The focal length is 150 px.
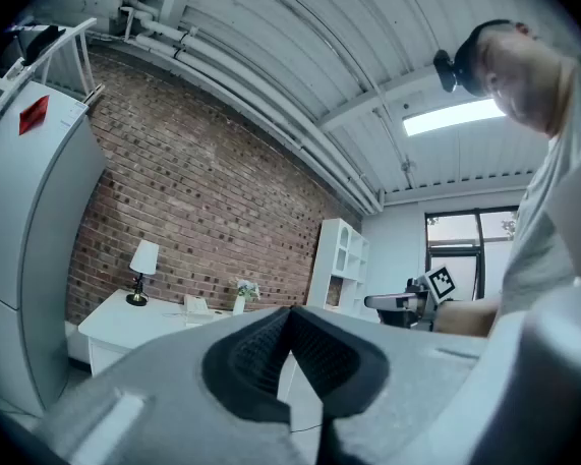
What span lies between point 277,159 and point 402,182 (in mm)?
2158

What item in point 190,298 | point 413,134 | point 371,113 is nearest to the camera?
point 190,298

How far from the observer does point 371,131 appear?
1.537 m

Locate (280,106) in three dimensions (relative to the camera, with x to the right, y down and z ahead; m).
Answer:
(-0.100, -1.216, 1.239)

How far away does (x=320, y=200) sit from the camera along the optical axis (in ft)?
6.639

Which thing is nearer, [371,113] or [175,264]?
[175,264]

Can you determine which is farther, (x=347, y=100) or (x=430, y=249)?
(x=430, y=249)

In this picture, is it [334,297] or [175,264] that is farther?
[334,297]

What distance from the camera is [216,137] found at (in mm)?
1142

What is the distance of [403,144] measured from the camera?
1.552m

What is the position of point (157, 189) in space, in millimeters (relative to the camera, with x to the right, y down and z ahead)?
(-936, -305, 865)

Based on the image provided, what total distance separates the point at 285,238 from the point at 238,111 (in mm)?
1405

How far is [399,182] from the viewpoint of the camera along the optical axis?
7.380 feet

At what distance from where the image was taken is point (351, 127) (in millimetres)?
1566

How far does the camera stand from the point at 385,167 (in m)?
2.028

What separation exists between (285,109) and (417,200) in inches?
100.39

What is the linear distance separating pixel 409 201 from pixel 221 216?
9.461ft

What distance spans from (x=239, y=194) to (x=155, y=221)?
2.283 feet

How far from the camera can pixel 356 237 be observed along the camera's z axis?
2.049 meters

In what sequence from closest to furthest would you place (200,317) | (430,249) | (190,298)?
(200,317)
(190,298)
(430,249)

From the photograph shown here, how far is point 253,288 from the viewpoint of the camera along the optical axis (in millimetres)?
1078

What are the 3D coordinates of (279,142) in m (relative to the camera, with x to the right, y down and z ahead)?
(-0.128, -1.017, 1.601)

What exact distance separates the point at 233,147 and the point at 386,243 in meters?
2.625
